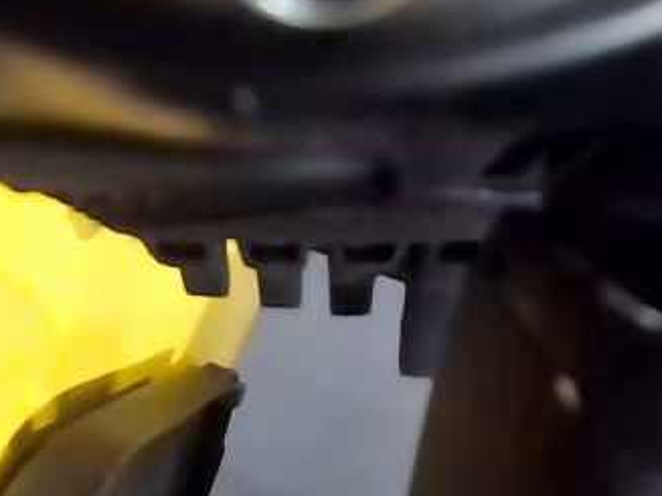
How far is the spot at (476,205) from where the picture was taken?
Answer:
6.1 centimeters
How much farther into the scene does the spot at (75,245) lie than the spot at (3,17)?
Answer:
15.5 centimeters
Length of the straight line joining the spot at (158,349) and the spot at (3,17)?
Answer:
28.7 centimeters
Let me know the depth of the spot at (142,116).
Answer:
5.5 centimeters
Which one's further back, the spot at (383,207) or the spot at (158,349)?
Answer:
the spot at (158,349)
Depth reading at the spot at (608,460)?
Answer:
4.6 centimeters
